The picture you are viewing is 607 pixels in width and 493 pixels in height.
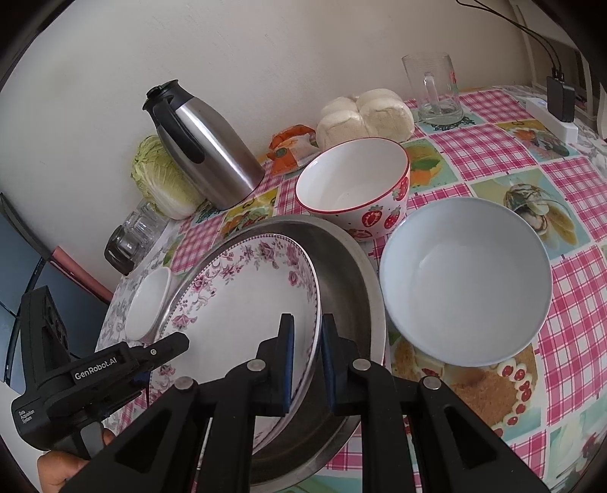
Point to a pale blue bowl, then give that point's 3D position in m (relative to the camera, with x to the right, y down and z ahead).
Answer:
(464,280), at (0.112, 0.014, 0.132)

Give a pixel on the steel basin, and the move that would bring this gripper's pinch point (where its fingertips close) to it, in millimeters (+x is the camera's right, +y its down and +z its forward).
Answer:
[349,276], offset (28, -27, 15)

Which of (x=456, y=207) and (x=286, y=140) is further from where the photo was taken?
(x=286, y=140)

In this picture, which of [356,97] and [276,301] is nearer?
[276,301]

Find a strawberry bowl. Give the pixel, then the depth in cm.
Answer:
[354, 186], 26.3 cm

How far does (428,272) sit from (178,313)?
23.0 centimetres

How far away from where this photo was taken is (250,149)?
1.719 feet

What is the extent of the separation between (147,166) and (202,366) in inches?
16.23

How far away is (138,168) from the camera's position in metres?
0.369

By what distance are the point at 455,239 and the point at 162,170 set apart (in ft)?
1.644

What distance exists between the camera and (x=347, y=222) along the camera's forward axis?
0.608ft

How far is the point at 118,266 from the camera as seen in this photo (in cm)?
48.6

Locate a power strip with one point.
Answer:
(566, 132)

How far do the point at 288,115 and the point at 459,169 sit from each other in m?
0.395

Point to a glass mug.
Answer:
(436, 90)

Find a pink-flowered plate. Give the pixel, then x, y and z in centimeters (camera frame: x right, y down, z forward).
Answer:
(242, 307), at (-5.1, 4.0, 19.2)

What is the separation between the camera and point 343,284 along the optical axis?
0.147 m

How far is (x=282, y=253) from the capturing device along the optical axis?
6.74 inches

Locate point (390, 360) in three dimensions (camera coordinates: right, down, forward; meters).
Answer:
(0.064, 0.073, 0.151)

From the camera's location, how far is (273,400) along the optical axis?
0.066m

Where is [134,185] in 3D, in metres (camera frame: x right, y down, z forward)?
(-0.554, -0.249, 0.593)

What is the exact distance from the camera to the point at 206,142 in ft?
1.088

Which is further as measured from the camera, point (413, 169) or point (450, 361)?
point (413, 169)
